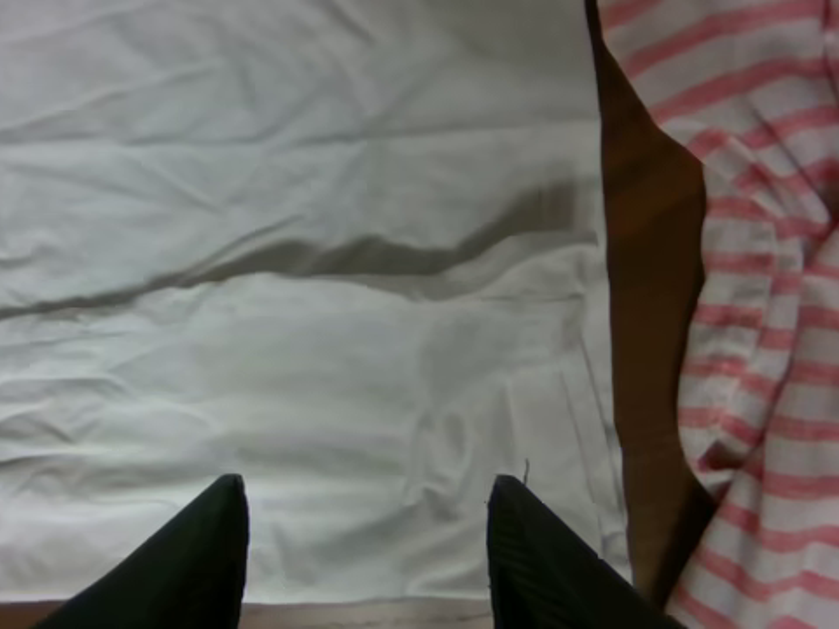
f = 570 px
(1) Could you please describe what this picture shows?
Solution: A pale, wrinkled piece of fabric lies on a brown wooden-looking surface beside a crumpled pink-and-white striped cloth, with two dark gripper fingers at the bottom edge.
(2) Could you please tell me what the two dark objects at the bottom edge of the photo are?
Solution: They are the fingers of a gripper.
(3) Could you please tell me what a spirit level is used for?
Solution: It is used to check whether a surface is perfectly horizontal or vertical.
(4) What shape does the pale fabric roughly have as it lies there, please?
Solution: It looks roughly rectangular.
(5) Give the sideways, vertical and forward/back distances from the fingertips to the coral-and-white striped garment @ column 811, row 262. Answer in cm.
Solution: 16.6cm right, 0.0cm up and 12.9cm forward.
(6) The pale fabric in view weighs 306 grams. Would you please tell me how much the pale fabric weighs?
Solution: 306 grams
